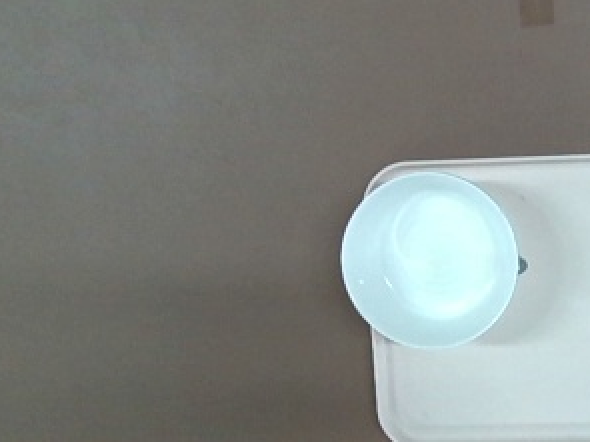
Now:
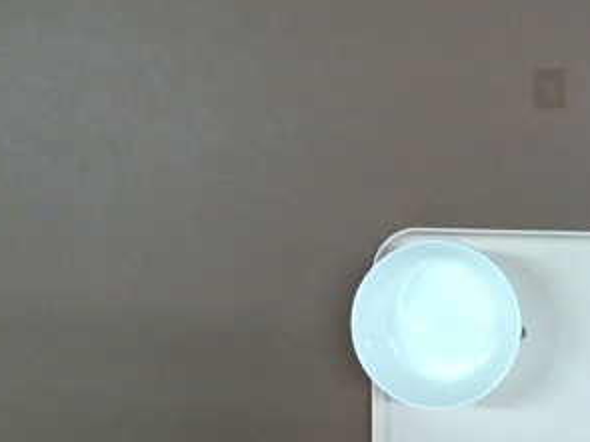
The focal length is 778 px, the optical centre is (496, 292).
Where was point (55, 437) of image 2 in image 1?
[60, 397]
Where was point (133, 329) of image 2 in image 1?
[126, 284]
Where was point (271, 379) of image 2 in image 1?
[269, 327]
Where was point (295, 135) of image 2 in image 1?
[273, 71]
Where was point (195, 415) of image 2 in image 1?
[196, 367]
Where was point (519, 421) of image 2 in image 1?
[524, 356]
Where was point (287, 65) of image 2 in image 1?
out of view
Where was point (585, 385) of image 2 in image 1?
out of view
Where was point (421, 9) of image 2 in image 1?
out of view
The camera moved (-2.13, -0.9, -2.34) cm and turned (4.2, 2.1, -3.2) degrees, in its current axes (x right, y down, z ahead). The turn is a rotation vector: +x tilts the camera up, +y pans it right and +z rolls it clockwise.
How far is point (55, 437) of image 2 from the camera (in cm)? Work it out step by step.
Match in image 1: (60, 397)
Lens distortion: small
Corrected for the turn = (60, 397) rotated by (-4.2, -2.1, 3.2) degrees = (9, 432)
Disparity in x = 9 - 55 = -46 px
Pixels from centre = 9 - 496 = -487 px
Depth = (focal length * move right - pixels from centre * move ahead) / disparity = (778 * (-2.13) - (-487) * (-2.34)) / (-46) = (-1657.14 - 1139.58) / (-46) = -2796.72 / (-46) = 60.8 cm
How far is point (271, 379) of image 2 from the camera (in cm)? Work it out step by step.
Match in image 1: (269, 327)
Lens distortion: small
Corrected for the turn = (269, 327) rotated by (-4.2, -2.1, 3.2) degrees = (233, 371)
Disparity in x = 233 - 271 = -38 px
Pixels from centre = 233 - 496 = -263 px
Depth = (focal length * move right - pixels from centre * move ahead) / disparity = (778 * (-2.13) - (-263) * (-2.34)) / (-38) = (-1657.14 - 615.42) / (-38) = -2272.56 / (-38) = 59.8 cm
